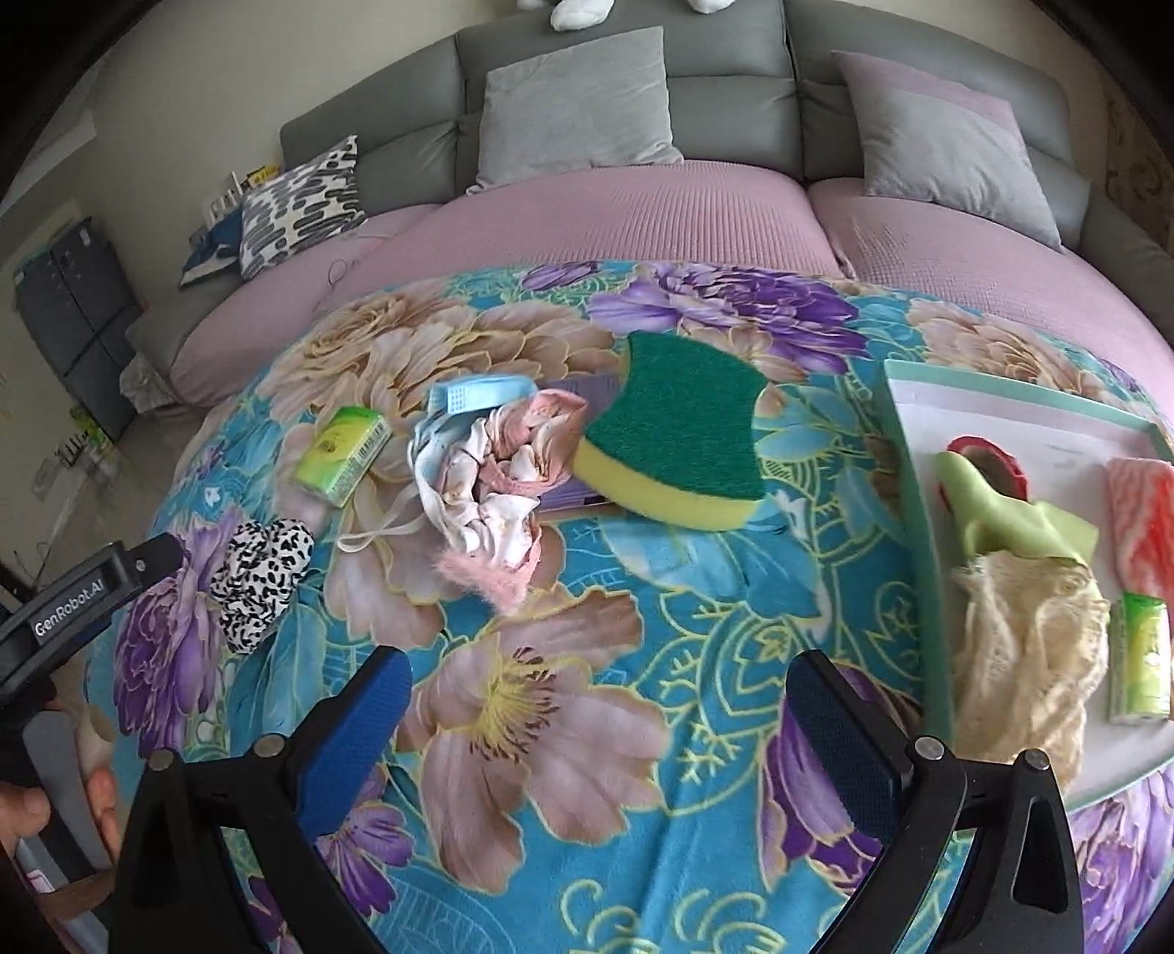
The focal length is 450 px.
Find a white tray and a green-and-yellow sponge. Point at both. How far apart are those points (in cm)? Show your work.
White tray: at (924, 396), depth ≈ 20.5 cm
Green-and-yellow sponge: at (678, 439), depth ≈ 17.6 cm
Difference in the image plane ≈ 16.4 cm
Depth difference = 20.5 − 17.6 = 2.9 cm
Straight-line distance = √(difference in the image plane² + depth difference²) = √(16.4² + 2.9²) = 16.7 cm
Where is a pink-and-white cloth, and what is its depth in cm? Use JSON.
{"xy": [499, 478], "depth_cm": 19.1}
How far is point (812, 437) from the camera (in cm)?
21.5
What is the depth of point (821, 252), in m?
0.391
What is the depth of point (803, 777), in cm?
13.2
